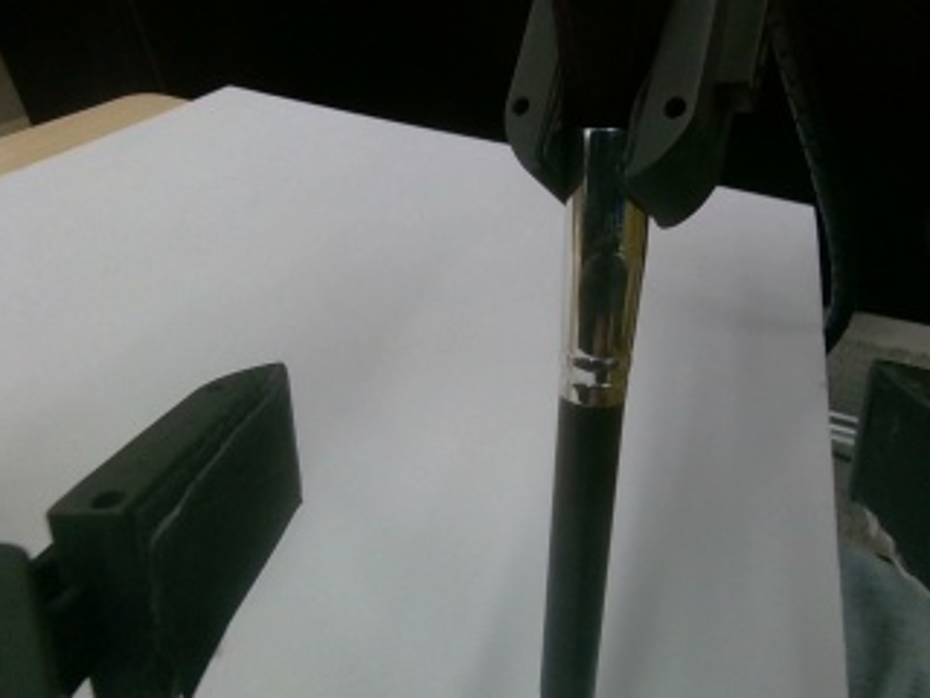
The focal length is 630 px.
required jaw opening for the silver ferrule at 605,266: 0.4 inches
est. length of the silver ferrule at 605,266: 1.7 inches
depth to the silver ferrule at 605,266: 3.8 inches
